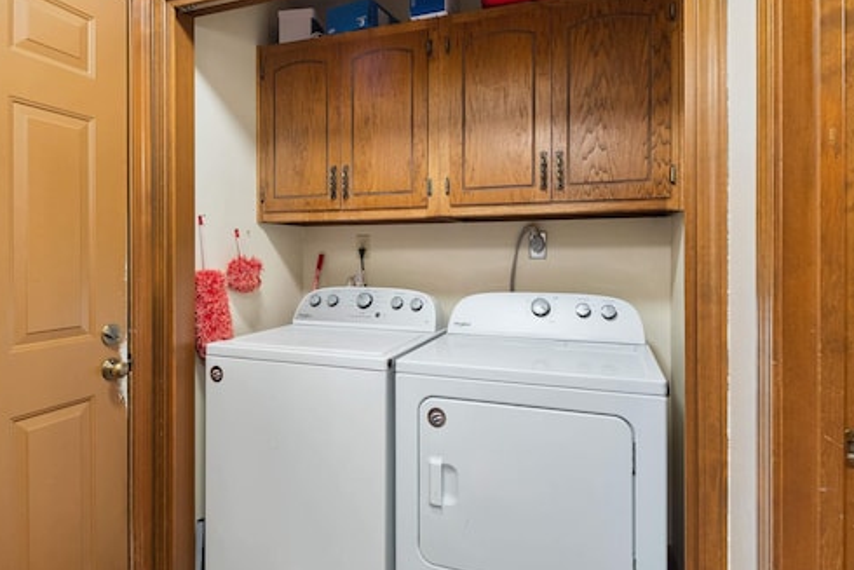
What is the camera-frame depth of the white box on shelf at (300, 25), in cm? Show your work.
Edges: (277, 27), (322, 28)
Real span parallel to the image plane ~ 20.3 cm
Span in the image = sqrt((322 - 277)**2 + (28 - 27)**2) = 45 px
Focal length ~ 480 px
Distance = focal length * real span / span in the image = 480 * 20.3 / 45 = 216.5 cm
